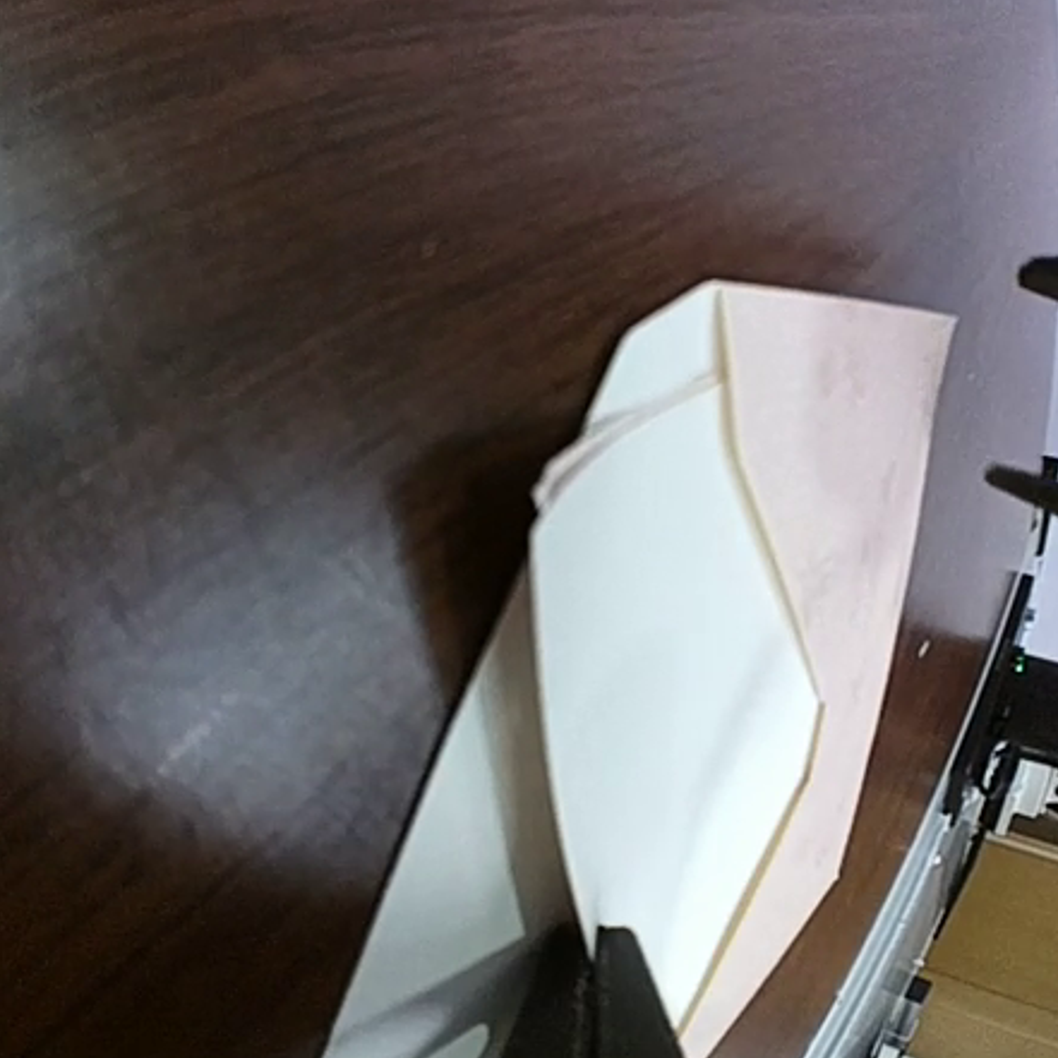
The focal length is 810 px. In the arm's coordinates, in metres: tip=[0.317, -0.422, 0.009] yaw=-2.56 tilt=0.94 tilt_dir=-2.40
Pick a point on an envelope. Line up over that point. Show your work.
Envelope: at (651, 764)
Where the gripper would land: (574, 951)
Gap right in the picture ≈ 0.014 m
Gap up in the picture ≈ 0.023 m
Picture right, in the arm's axes = (cos(yaw), sin(yaw)) = (cos(-2.56), sin(-2.56)) = (-0.836, -0.549)
Picture up, in the arm's axes = (-sin(yaw), cos(yaw)) = (0.549, -0.836)
Move = gap right × picture right + gap up × picture up = 0.014 × (-0.836, -0.549) + 0.023 × (0.549, -0.836) = (0.001, -0.027) m
Target = tip + move = (0.317, -0.422) + (0.001, -0.027) = (0.318, -0.449) m
Length of the move = √(0.001² + (-0.027)²) = 0.027 m
Already lined up (within 0.02 m)? 0.027 ≥ 0.02, so no
